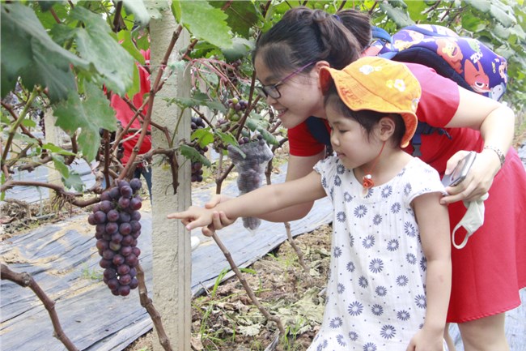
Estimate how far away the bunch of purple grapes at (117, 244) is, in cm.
128.5
